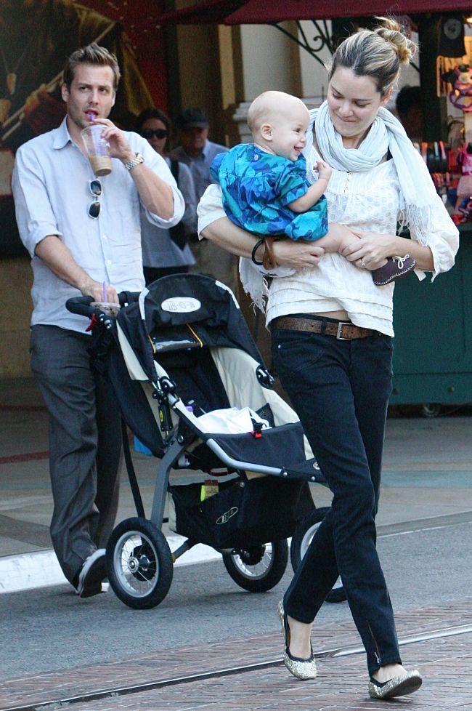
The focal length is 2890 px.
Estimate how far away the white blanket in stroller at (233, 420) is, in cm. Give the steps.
Edges: (196, 420), (268, 421)
True size ≈ 28.0 cm
Apparent size = √((268 - 196)² + (421 - 420)²) = 72 px
Depth = focal length · true size / apparent size = 2890 · 28.0 / 72 = 1123.9 cm
